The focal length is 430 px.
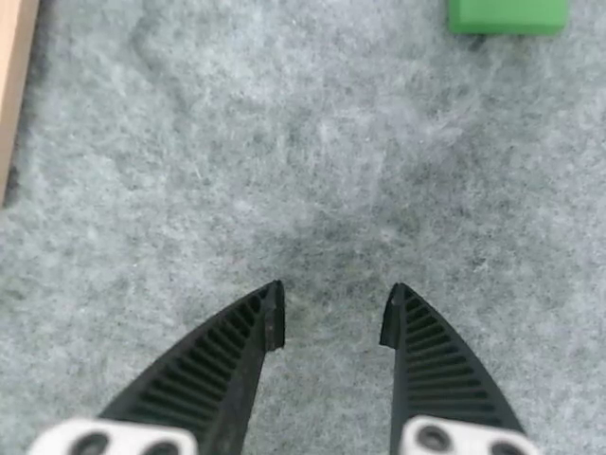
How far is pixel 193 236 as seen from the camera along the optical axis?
5.47 inches

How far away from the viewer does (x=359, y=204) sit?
5.65 inches

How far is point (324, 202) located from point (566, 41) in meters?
0.100

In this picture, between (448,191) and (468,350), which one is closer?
(468,350)

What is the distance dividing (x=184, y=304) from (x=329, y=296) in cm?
4.8

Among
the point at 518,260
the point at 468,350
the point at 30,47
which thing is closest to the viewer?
the point at 468,350

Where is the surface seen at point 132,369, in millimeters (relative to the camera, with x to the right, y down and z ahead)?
(-54, 47, 139)

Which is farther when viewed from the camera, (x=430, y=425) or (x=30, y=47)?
(x=30, y=47)

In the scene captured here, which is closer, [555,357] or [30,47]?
[30,47]

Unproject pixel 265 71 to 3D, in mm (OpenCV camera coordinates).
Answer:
(-11, -49, 139)

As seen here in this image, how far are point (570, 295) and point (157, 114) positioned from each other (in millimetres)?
153

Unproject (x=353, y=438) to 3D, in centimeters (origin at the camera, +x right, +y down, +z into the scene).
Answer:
(1.9, 7.3, 14.7)

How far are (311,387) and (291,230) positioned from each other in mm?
53

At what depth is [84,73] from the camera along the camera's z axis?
0.436 feet

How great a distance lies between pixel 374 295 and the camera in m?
0.146

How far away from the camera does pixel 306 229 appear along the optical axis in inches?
5.60

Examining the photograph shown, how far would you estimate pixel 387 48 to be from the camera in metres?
0.142

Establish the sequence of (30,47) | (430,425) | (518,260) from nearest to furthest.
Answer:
(430,425), (30,47), (518,260)

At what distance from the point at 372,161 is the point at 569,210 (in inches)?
2.86

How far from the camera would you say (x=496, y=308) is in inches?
5.92

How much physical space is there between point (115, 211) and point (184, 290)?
3.3 cm

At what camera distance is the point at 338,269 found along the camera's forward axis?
0.144m

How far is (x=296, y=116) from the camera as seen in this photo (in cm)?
14.0
